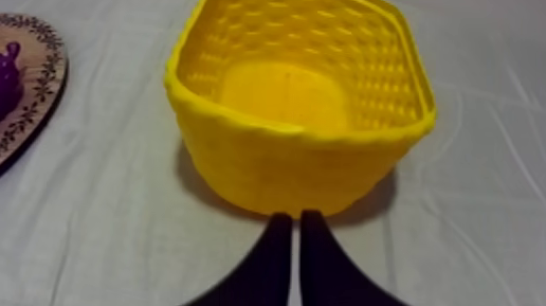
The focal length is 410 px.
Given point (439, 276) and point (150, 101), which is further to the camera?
point (150, 101)

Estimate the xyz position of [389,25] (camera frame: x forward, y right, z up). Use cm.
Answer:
(36.2, 10.8, 12.0)

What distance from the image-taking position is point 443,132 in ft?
1.33

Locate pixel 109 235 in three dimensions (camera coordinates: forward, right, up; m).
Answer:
(0.279, -0.120, -0.060)

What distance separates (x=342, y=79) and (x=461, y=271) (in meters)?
0.23

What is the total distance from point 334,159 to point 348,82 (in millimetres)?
194

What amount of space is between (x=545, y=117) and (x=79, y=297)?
560mm

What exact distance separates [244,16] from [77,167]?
210 millimetres

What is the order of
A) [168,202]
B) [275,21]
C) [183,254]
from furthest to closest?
[275,21]
[168,202]
[183,254]

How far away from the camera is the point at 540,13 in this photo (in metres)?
0.58

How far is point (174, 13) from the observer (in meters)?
0.48

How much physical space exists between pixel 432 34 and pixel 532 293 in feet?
1.30

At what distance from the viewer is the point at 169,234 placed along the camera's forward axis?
0.945 feet

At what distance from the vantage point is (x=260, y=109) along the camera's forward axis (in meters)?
0.38

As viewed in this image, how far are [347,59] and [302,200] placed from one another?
0.19 metres

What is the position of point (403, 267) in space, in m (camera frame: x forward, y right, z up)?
(0.294, 0.098, -0.088)

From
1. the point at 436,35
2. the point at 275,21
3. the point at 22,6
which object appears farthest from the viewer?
the point at 436,35

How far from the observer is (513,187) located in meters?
0.36

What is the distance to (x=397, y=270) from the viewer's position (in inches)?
11.48

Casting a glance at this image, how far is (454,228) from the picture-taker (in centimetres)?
32.4

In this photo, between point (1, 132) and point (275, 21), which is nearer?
point (1, 132)

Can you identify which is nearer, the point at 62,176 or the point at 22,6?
the point at 62,176

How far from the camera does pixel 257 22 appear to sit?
0.40 metres
